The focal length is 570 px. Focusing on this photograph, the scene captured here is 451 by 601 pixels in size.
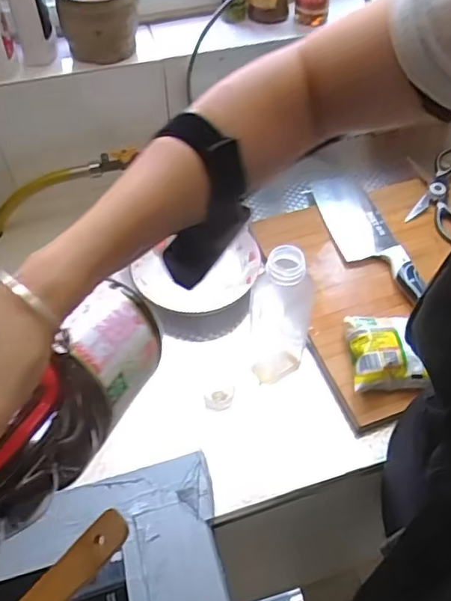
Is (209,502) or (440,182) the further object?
(440,182)

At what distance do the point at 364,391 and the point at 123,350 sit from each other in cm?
39.2

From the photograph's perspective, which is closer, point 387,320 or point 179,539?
point 179,539

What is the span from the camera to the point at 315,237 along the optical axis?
85.1 cm

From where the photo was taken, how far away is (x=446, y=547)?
391mm

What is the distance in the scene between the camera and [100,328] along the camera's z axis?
38.7 centimetres

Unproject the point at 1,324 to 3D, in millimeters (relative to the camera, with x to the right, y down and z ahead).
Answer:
(-106, 11, 273)

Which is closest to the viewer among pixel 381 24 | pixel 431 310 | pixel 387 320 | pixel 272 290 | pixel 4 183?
pixel 381 24

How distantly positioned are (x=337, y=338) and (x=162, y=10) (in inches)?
21.19

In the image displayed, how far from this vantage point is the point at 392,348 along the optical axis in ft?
2.261

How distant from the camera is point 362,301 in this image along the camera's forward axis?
78.8cm

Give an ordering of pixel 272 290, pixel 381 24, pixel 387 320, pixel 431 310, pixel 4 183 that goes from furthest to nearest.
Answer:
pixel 4 183 > pixel 387 320 > pixel 272 290 > pixel 431 310 > pixel 381 24

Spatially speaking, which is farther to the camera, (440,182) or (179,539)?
(440,182)

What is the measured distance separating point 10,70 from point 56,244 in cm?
56.9

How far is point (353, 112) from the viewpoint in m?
0.362

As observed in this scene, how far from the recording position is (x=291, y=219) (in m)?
0.856

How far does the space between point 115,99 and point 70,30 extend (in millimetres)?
108

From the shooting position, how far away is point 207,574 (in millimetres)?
587

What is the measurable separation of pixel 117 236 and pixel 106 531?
219 millimetres

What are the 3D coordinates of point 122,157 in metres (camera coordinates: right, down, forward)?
(-0.154, -0.215, 0.848)

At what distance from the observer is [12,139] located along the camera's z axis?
82.0 cm

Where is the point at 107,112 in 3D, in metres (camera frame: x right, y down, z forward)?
(-0.173, -0.275, 0.826)

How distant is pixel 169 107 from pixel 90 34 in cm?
16.5
